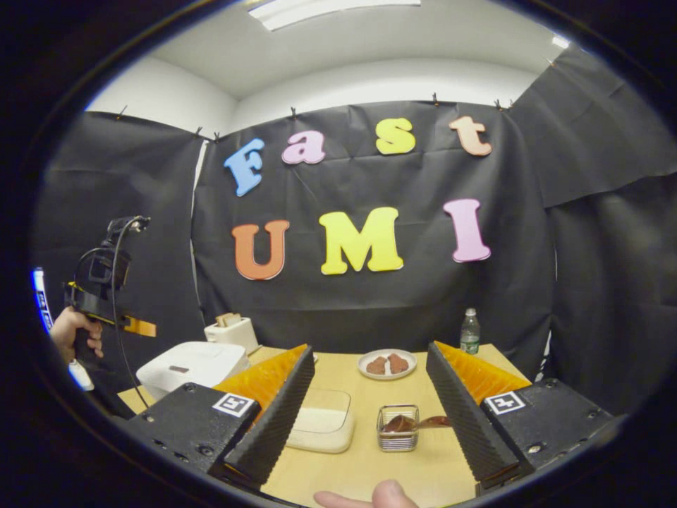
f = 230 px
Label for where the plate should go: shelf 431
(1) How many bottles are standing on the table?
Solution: Just one.
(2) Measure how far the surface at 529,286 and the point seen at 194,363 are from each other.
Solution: 126 cm
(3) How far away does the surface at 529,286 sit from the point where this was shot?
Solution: 74 cm
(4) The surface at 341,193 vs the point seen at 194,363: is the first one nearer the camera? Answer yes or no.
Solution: no
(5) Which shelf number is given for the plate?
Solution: Shelf 431
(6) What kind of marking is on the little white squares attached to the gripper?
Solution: Each white square carries a black, blocky pattern like a printed tracking marker.
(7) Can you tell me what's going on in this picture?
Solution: A fisheye view past two black and orange gripper jaws shows a wooden table with food, containers and a bottle, in front of black curtains decorated with colourful letters, while a hand at the left holds another device.
